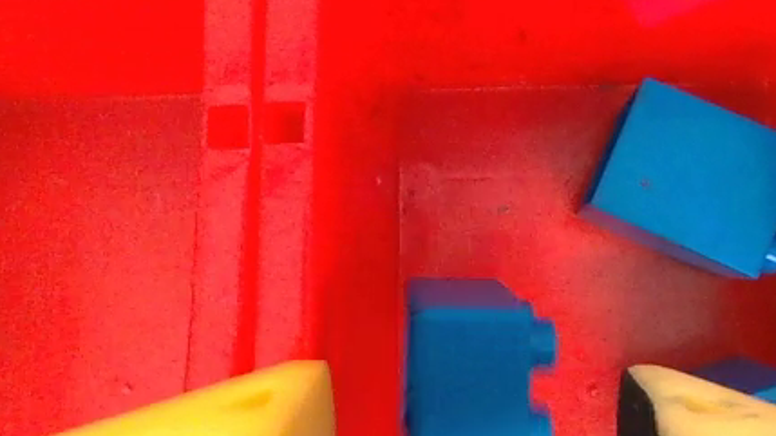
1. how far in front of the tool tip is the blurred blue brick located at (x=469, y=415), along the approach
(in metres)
0.027 m
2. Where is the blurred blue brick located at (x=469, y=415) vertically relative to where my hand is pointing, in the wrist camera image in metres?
down 0.030 m
